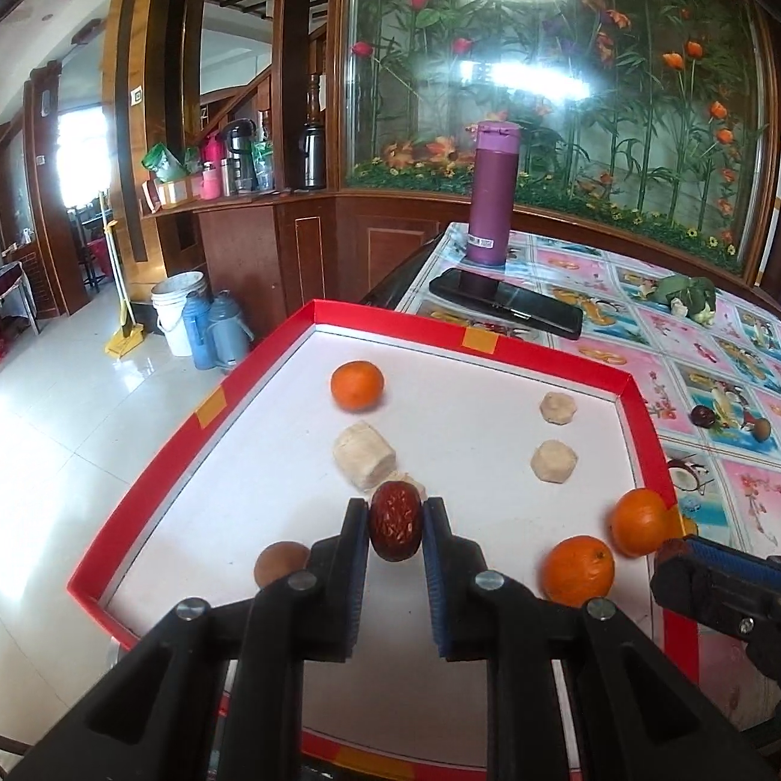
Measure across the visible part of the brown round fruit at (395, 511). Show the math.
True span ≈ 2.7 cm
Endpoints: (395, 480), (395, 561)
Span in the image = 561 − 480 = 81 px
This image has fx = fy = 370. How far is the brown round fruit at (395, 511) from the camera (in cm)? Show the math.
Distance = focal length × true span / span in the image = 370 × 2.7 / 81 = 12.3 cm
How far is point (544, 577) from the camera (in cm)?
13.7
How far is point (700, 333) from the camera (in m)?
0.39
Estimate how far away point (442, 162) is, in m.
1.12
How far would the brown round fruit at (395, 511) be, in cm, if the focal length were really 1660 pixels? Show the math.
Distance = focal length × true span / span in the image = 1660 × 2.7 / 81 = 55.3 cm
